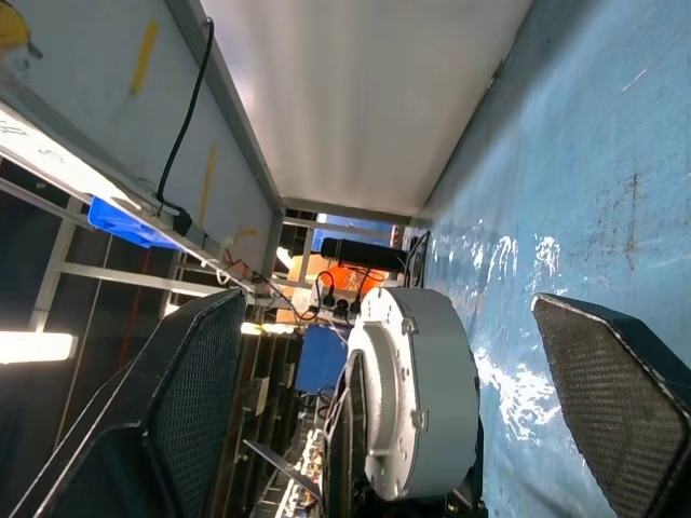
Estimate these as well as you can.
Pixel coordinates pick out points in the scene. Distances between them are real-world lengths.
Quick check: how far is point x=547, y=125 from point x=518, y=26? Use a full sentence.
Answer: A straight line from point x=547, y=125 to point x=518, y=26 would be 21.4 centimetres long.
how far point x=38, y=98 from point x=587, y=25
Use a full sentence.
Answer: The real-world distance between point x=38, y=98 and point x=587, y=25 is approximately 43.1 centimetres.
Which sits closer to the camera, point x=563, y=357 or point x=587, y=25, in this frame? Use a full sentence.
Answer: Of point x=563, y=357 and point x=587, y=25, the one in front from the camera's view is point x=563, y=357.
please estimate depth for point x=485, y=186
Tell me briefly.
Answer: The distance from the camera to point x=485, y=186 is 55.3 centimetres.
Depth-wise, point x=547, y=125 or point x=518, y=26: which comes first? Use a full sentence.
Answer: Out of point x=547, y=125 and point x=518, y=26, closest to the camera is point x=547, y=125.
Can you tell how much farther the camera is from point x=303, y=116 than from point x=38, y=98? Use a full sentence.
Answer: From the viewpoint, point x=303, y=116 is farther than point x=38, y=98 by approximately 49.9 centimetres.
